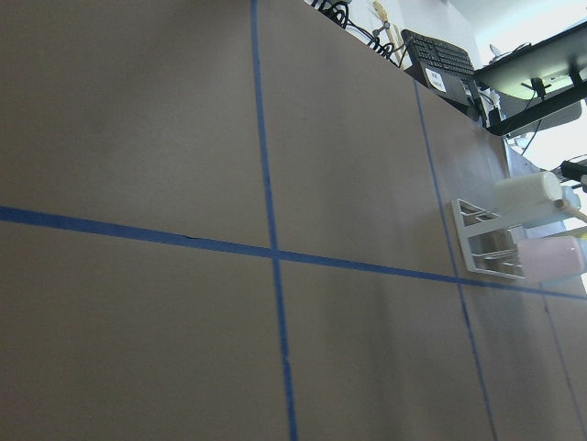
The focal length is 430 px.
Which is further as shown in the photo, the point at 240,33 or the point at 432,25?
the point at 432,25

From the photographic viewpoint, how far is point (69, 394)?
0.910 feet

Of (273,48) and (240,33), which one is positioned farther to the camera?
(273,48)

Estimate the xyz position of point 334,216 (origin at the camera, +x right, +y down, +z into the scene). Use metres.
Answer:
(0.050, -0.008, 0.527)

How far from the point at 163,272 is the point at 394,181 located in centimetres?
41.7

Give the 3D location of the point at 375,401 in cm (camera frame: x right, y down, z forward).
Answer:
(9.1, 19.8, 47.5)

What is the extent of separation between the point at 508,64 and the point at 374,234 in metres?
0.700

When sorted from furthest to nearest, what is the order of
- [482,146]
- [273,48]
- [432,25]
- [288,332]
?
[432,25]
[482,146]
[273,48]
[288,332]

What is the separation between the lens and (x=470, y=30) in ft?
5.318

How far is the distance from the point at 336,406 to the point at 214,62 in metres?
0.383

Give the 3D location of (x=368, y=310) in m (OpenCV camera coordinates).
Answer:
(0.090, 0.106, 0.516)

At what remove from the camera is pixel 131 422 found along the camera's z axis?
0.298 meters

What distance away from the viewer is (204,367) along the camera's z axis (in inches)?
13.70

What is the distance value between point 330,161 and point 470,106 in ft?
2.758

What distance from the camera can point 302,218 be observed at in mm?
485

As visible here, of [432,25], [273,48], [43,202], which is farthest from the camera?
[432,25]

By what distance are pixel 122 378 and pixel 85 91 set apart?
228 mm

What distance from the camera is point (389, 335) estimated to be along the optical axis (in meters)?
0.530

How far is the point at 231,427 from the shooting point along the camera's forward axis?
34.7 centimetres

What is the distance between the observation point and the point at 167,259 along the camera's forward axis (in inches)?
13.96

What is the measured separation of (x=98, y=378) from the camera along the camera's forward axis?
29.2 centimetres

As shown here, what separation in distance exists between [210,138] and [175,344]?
202 mm

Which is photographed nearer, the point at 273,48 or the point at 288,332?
the point at 288,332
